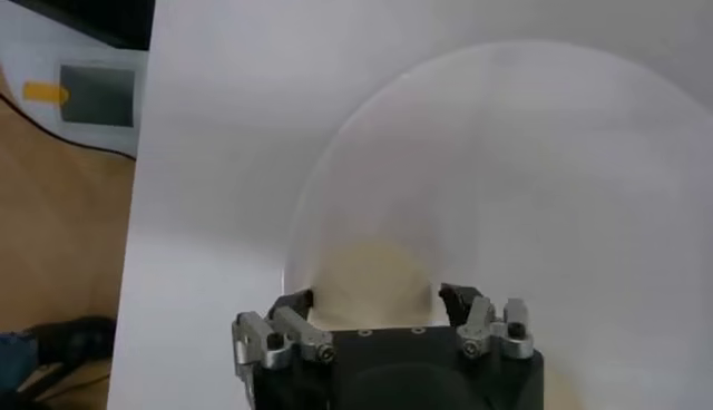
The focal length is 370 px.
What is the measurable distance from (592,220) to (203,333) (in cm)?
28.4

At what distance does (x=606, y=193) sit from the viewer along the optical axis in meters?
0.255

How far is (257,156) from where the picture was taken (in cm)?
26.2

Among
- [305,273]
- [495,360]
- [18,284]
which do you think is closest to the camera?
[495,360]

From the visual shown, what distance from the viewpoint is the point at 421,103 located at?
25.1 cm

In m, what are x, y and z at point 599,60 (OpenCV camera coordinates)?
(0.171, -0.108, 0.259)

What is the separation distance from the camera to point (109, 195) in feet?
3.403

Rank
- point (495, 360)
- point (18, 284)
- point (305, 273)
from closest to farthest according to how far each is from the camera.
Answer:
1. point (495, 360)
2. point (305, 273)
3. point (18, 284)

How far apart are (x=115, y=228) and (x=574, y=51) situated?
3.808 ft

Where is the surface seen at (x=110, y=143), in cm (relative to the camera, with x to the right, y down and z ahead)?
(-52.3, -14.4, 76.4)

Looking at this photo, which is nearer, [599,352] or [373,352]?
[373,352]

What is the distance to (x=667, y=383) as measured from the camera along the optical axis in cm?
24.9

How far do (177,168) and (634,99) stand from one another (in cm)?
32.4

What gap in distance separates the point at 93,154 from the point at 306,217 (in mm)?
1086

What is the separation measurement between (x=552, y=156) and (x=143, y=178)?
0.289 m

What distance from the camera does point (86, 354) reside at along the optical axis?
0.981 metres

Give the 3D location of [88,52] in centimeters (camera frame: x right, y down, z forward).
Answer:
(-56.1, -32.8, 75.1)

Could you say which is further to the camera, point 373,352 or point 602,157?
point 602,157

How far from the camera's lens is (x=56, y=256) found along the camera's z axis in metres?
1.034

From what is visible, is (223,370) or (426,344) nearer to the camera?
(426,344)

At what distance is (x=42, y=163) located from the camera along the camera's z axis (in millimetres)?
1041

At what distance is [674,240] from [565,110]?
12.0cm

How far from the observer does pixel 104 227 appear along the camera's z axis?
40.74 inches
